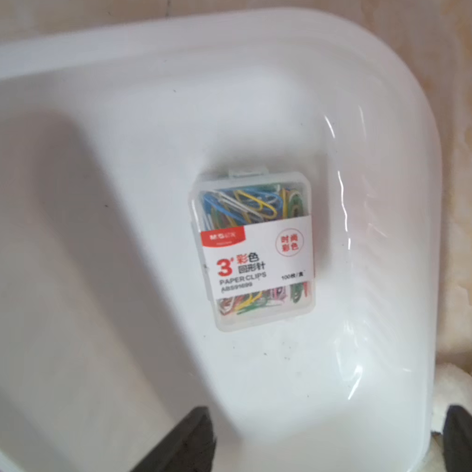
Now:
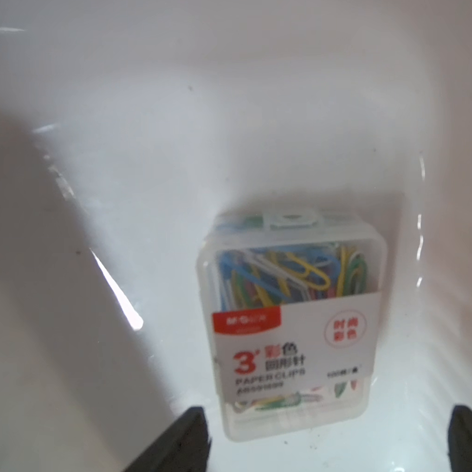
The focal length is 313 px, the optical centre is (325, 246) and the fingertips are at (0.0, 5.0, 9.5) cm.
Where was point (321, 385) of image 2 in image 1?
[279, 286]
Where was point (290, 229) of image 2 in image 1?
[246, 177]
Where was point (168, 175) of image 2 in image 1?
[164, 148]
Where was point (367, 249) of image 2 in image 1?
[300, 190]
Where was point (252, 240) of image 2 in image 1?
[221, 184]
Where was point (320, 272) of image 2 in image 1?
[270, 206]
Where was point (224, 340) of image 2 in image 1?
[209, 251]
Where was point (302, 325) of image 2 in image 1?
[260, 239]
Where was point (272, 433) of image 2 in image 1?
[250, 325]
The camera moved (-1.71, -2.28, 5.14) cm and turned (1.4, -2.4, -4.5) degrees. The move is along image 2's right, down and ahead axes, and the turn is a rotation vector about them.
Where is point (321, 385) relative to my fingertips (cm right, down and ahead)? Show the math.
Match in image 1: (279, 286)
Lens distortion: small
Without the rotation = (279, 286) rotated by (-1.4, 2.4, 4.5) degrees = (289, 290)
Parallax in y = 290 − 385 = -95 px
Pixels from centre = 290 − 246 = 44 px
Depth = (focal length × move down − pixels from centre × move ahead) ÷ parallax = (313 × (-2.28) − 44 × 5.14) ÷ (-95) = (-713.64 − 226.16) ÷ (-95) = -939.8 ÷ (-95) = 9.9 cm
Right of the camera ≈ -0.1 cm
Down from the camera ≈ 4.1 cm
Offset = (right, down, depth) − fingertips = (-0.1, 4.1, 9.9) − (0.0, 5.0, 9.5) = (-0.1, -0.9, 0.4) cm
Between the fingers? maybe
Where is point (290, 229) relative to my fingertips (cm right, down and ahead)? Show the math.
Match in image 1: (246, 177)
Lens distortion: small, but non-square pixels can throw off triangulation
Depth by eye ≈ 9.0 cm
Right of the camera = (x − centre x) × depth ÷ focal length = (290 − 325) × 9.0 ÷ 313 = -1.0 cm
Down from the camera = (y − centre y) × depth ÷ focal length = (229 − 246) × 9.0 ÷ 313 = -0.5 cm
Offset = (right, down, depth) − fingertips = (-1.0, -0.5, 9.0) − (0.0, 5.0, 9.5) = (-1.0, -5.5, -0.5) cm
Between the fingers? no
